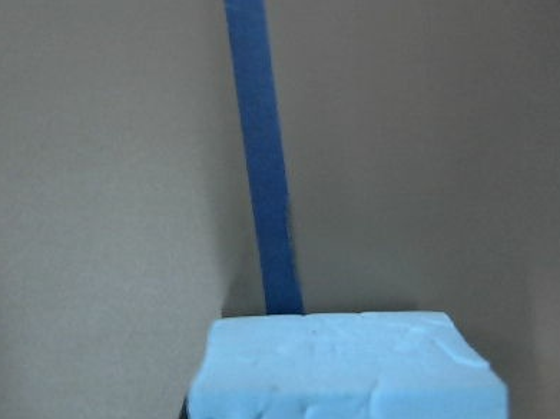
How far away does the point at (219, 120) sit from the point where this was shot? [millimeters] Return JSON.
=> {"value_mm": 173}
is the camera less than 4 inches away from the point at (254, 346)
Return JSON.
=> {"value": false}
